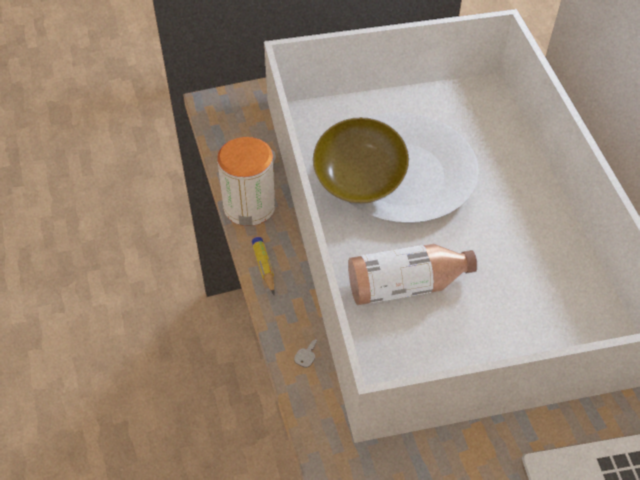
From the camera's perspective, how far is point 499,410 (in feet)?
3.19

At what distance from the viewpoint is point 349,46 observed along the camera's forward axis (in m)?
1.26

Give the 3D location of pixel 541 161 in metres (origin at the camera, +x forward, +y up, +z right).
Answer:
(1.239, 0.119, 0.336)

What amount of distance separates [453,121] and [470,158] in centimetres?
10.5

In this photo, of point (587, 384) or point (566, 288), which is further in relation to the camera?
point (566, 288)

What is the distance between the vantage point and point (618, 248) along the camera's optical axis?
106.4 centimetres

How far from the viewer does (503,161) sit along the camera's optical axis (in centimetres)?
123.8

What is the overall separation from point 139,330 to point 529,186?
111.5 cm

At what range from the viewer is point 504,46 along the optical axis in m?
1.32

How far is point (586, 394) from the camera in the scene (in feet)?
3.25

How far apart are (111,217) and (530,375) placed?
1526 mm

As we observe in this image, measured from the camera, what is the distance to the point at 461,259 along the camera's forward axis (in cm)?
106.5

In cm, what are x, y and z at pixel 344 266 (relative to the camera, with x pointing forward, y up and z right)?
(111.3, -3.6, 3.3)

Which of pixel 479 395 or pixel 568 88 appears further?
pixel 568 88

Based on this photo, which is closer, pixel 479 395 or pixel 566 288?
pixel 479 395

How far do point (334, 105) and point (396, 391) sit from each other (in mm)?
581

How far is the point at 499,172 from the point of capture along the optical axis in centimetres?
122.4
